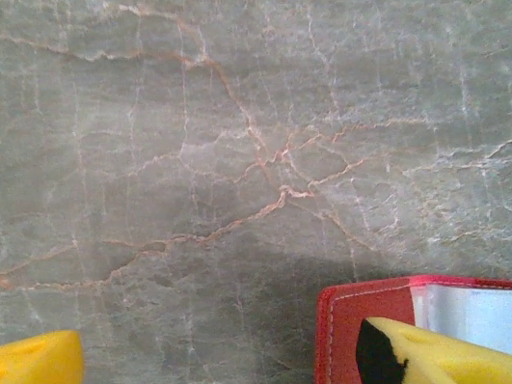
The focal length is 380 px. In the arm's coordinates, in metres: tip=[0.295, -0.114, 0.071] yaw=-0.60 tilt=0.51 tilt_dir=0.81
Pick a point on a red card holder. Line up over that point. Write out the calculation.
Red card holder: pixel (344, 304)
Where the gripper would land: (207, 290)
Error right in the image ~ 0.054 m
Error up in the image ~ -0.005 m
Image right, in the arm's axes = (cos(yaw), sin(yaw)) = (cos(-0.60), sin(-0.60)) = (0.825, -0.565)
Image up, in the arm's axes = (-sin(yaw), cos(yaw)) = (0.565, 0.825)
Move = error right * image right + error up * image up = 0.054 * (0.825, -0.565) + (-0.005) * (0.565, 0.825) = (0.042, -0.035) m
New position = tip + move = (0.295, -0.114) + (0.042, -0.035) = (0.337, -0.149) m
Length of the move = sqrt(0.042**2 + (-0.035)**2) = 0.055 m
Lined up before moving (within 0.02 m)? 0.055 >= 0.02, so no
